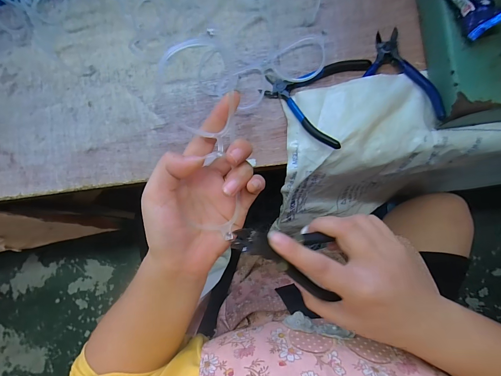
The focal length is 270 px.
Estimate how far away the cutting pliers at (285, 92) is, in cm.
31.4
